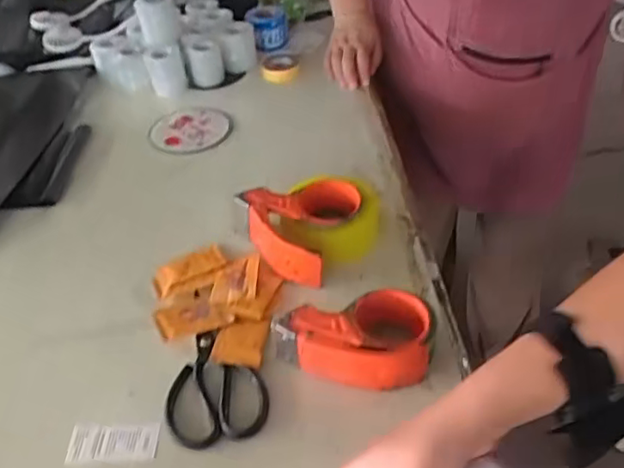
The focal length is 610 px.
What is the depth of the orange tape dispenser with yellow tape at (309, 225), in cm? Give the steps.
Edge pixels: (247, 230), (379, 230)
Actual size ≈ 16.5 cm
Apparent size = 379 - 247 = 132 px
Depth = focal length * actual size / apparent size = 610 * 16.5 / 132 = 76.2 cm
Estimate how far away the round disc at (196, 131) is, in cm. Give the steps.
Edge pixels: (148, 131), (232, 131)
Actual size ≈ 13.8 cm
Apparent size = 232 - 148 = 84 px
Depth = focal length * actual size / apparent size = 610 * 13.8 / 84 = 100.2 cm
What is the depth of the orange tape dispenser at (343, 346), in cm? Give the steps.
Edge pixels: (278, 350), (433, 320)
Actual size ≈ 16.3 cm
Apparent size = sqrt((433 - 278)^2 + (350 - 320)^2) = 158 px
Depth = focal length * actual size / apparent size = 610 * 16.3 / 158 = 62.9 cm
